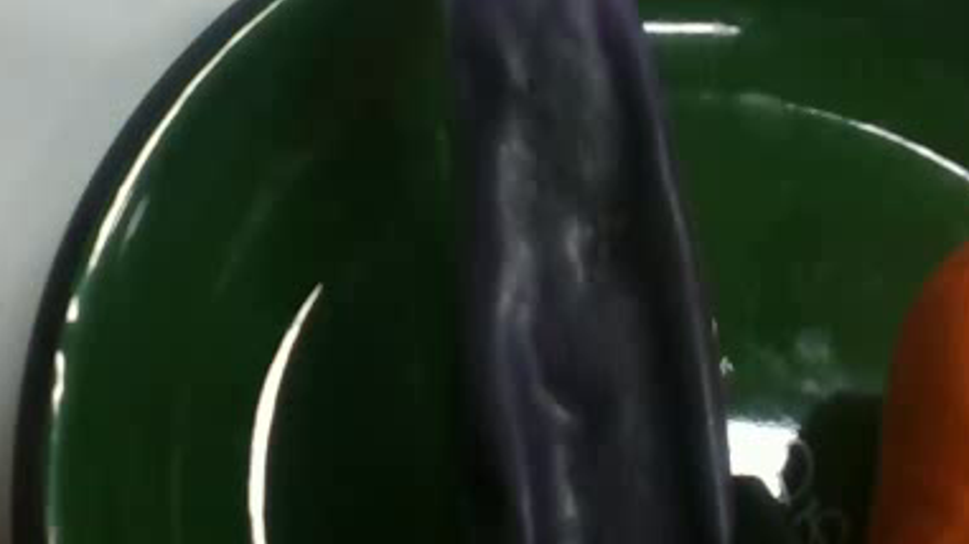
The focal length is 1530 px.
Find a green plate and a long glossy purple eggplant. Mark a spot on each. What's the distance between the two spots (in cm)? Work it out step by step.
Green plate: pixel (909, 59), depth ≈ 27.0 cm
Long glossy purple eggplant: pixel (598, 423), depth ≈ 16.5 cm
Offset in the image plane ≈ 8.9 cm
Depth offset = 27.0 − 16.5 = 10.5 cm
Straight-line distance = √(offset in the image plane² + depth offset²) = √(8.9² + 10.5²) = 13.8 cm
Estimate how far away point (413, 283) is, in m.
0.260
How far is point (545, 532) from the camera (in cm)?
16.2
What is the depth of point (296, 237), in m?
0.254
